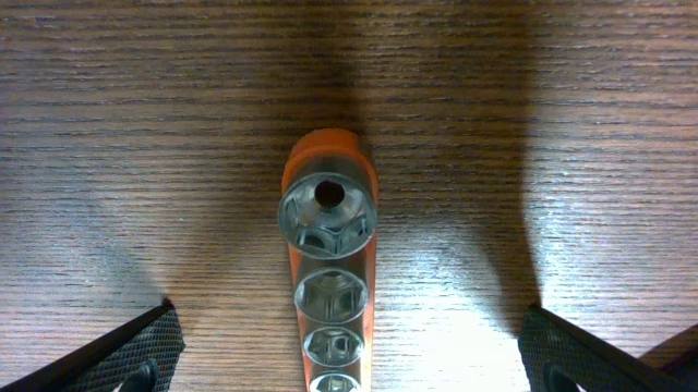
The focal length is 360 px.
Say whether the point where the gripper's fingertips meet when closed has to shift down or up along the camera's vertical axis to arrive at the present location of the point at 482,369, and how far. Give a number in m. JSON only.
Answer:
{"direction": "down", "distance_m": 0.017}

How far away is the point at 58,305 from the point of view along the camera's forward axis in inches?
3.72

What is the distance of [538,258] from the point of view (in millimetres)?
86

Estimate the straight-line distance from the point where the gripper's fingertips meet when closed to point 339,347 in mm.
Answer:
24

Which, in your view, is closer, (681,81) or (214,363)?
(681,81)

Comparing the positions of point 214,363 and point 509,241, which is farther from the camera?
point 214,363

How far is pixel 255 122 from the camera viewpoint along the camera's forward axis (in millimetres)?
72

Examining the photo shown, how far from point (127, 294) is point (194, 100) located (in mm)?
58

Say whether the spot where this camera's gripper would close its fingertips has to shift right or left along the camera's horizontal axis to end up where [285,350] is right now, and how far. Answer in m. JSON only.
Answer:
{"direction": "left", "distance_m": 0.017}

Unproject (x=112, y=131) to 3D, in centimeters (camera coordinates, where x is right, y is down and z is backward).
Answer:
(-4.9, -1.3, -7.4)

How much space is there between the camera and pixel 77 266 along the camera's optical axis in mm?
89

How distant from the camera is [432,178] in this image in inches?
3.02

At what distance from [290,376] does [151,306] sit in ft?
0.148

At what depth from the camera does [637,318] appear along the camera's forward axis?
94 millimetres

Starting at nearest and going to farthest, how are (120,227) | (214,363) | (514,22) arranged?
(514,22), (120,227), (214,363)

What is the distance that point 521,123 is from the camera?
7.1 cm

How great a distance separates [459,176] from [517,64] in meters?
0.024

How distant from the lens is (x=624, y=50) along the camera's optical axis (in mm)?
65

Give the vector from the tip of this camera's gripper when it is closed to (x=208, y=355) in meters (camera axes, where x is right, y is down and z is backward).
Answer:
(-0.040, 0.012, -0.008)

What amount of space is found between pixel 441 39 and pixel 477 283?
59mm

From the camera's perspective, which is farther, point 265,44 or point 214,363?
point 214,363

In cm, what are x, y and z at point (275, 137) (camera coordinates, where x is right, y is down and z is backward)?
(-1.4, -1.2, -7.3)

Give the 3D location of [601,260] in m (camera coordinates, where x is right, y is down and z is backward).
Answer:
(0.063, 0.016, -0.086)

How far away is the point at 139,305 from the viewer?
94 mm

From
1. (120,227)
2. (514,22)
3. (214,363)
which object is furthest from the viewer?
(214,363)

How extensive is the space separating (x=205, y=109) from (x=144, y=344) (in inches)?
2.15
